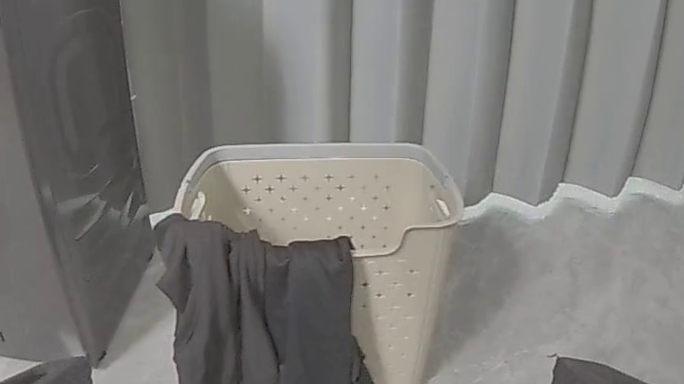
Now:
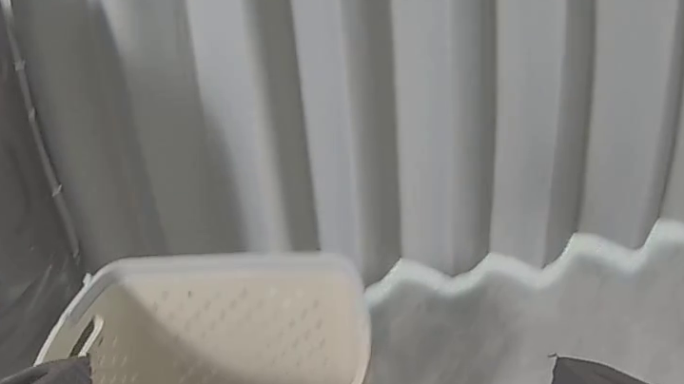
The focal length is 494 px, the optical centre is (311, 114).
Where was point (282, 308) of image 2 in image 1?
[358, 193]
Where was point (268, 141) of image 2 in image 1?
[325, 70]
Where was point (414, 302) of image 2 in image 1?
hidden
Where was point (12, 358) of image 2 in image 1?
[96, 241]
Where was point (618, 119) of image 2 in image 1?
[606, 82]
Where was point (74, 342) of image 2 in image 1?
[192, 206]
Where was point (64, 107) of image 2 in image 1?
[137, 26]
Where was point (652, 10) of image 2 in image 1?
out of view
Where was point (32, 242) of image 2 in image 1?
[116, 138]
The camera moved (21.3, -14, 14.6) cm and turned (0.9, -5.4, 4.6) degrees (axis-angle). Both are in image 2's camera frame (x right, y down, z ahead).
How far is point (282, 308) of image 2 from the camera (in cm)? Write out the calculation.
Match in image 1: (358, 193)
Lens distortion: too large to triangulate
Estimated depth ≈ 67.9 cm
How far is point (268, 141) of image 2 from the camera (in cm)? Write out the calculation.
Match in image 1: (325, 70)
Lens distortion: small
Without the rotation = (325, 70) rotated by (-0.9, 5.4, -4.6) degrees = (368, 75)
Disparity in x = 368 - 268 = 100 px
Pixels from centre = 368 - 311 = 57 px
Depth = (focal length · move right - pixels from centre · move ahead) / disparity = (494 · 21.3 - 57 · 14.6) / 100 = (10522.2 - 832.2) / 100 = 9690 / 100 = 96.9 cm
